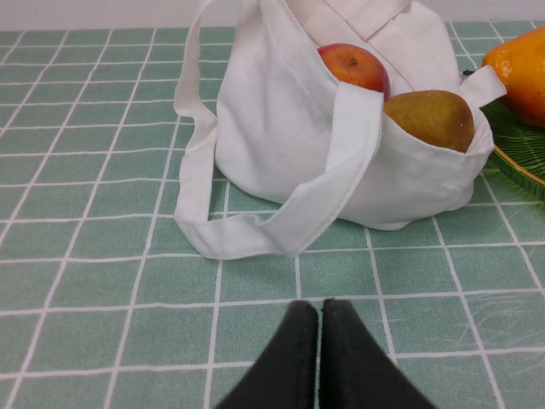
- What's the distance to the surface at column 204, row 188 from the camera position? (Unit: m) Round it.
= 0.35
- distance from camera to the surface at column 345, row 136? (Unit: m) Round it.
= 0.24
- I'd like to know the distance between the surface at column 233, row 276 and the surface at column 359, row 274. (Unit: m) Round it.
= 0.08
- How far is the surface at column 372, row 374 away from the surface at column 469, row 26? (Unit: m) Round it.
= 0.58
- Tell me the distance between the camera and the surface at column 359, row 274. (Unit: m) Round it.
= 0.31
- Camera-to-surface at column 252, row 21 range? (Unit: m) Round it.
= 0.36
